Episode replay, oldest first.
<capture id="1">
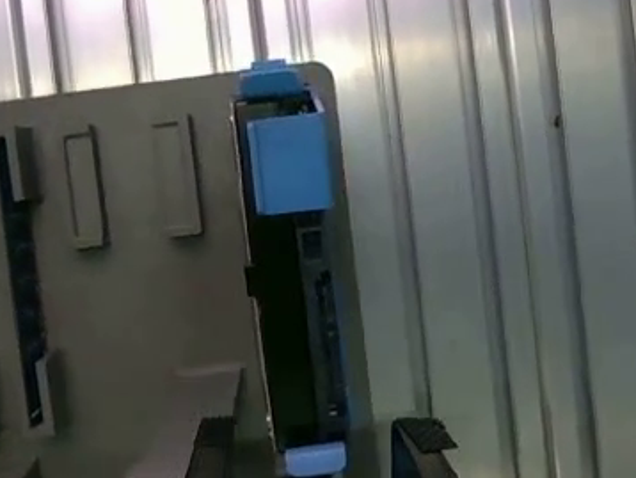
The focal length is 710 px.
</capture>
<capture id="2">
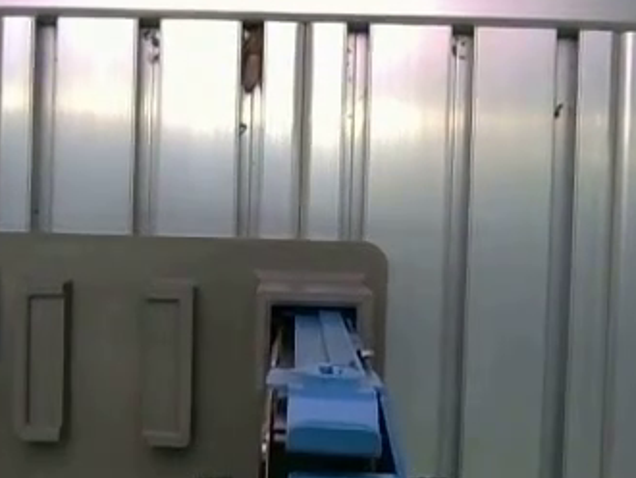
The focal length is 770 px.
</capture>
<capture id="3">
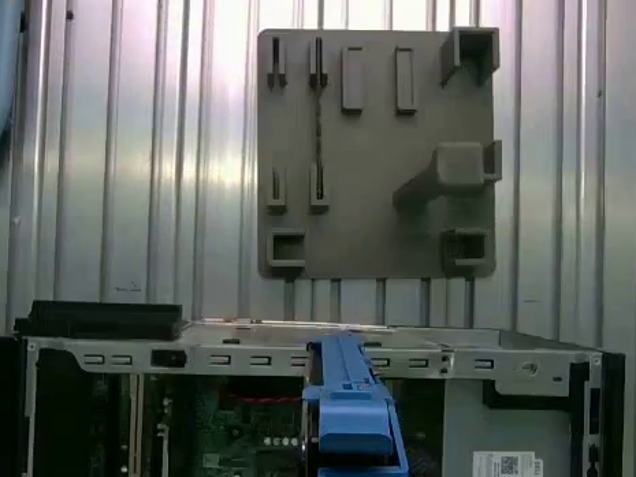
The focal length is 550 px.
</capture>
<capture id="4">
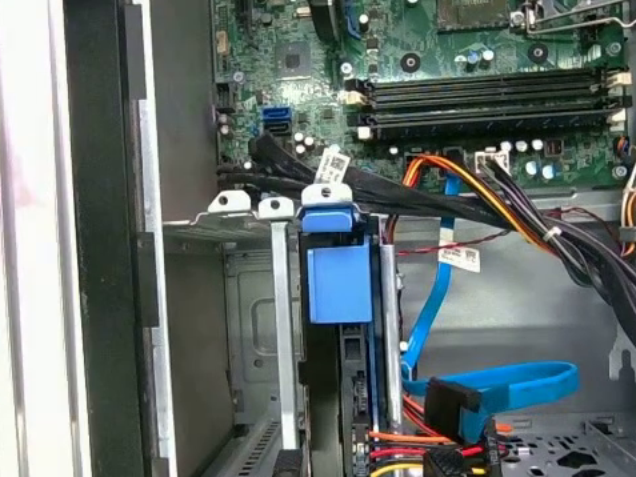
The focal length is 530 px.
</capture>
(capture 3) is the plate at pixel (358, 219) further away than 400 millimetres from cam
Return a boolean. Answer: true
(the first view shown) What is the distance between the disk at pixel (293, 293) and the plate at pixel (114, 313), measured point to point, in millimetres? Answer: Looks like 175 millimetres.
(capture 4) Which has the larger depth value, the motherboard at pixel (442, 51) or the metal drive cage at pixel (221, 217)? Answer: The motherboard is deeper.
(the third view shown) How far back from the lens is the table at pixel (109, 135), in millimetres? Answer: 480 millimetres or so.
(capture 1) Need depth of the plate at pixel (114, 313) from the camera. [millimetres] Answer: The plate at pixel (114, 313) sits about 345 millimetres away.
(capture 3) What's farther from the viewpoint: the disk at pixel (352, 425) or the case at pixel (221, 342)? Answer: I think the case.
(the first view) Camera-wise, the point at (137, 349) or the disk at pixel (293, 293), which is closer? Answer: The disk at pixel (293, 293) is the nearer one.
